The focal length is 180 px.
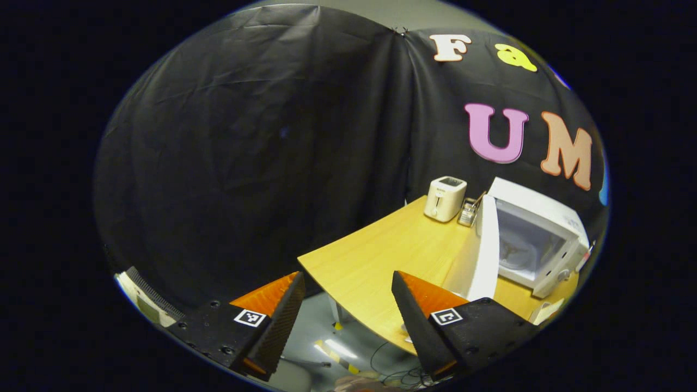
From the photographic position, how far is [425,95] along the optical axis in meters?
0.72

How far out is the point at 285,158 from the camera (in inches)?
22.49

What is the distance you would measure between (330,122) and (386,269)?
0.62 meters

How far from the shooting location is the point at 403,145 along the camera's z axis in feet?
2.73

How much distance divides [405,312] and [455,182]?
752 mm

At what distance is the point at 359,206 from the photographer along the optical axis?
33.31 inches

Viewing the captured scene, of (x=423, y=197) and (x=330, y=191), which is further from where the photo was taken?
(x=423, y=197)

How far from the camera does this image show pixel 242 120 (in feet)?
1.42

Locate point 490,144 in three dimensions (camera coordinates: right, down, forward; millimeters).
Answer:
(662, -295, 567)

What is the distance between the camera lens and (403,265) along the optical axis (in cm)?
44.1

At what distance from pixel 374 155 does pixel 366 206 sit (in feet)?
0.98

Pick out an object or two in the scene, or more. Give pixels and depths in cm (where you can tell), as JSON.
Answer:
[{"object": "small rack", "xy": [467, 212], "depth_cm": 61.9}, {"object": "microwave", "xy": [539, 239]}, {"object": "cream toaster", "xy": [445, 198], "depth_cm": 61.1}]

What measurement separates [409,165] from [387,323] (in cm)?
88.6

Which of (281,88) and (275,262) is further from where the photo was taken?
(275,262)

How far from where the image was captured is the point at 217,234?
1.651 ft

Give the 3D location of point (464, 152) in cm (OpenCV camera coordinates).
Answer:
(58.0, -26.6, 69.8)

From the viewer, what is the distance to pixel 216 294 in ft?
1.81

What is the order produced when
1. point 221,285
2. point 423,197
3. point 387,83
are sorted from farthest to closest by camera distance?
point 423,197
point 387,83
point 221,285
